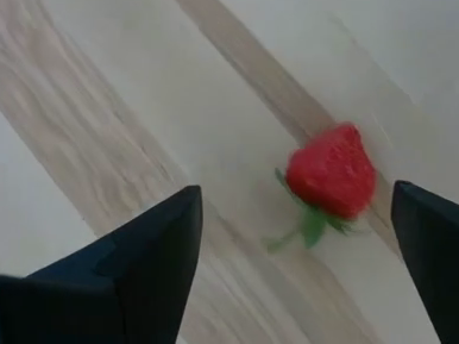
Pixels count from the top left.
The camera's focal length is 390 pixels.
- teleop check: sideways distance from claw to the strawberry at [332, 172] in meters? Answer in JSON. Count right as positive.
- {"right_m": 0.014}
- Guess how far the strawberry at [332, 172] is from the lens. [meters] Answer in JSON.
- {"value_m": 0.128}
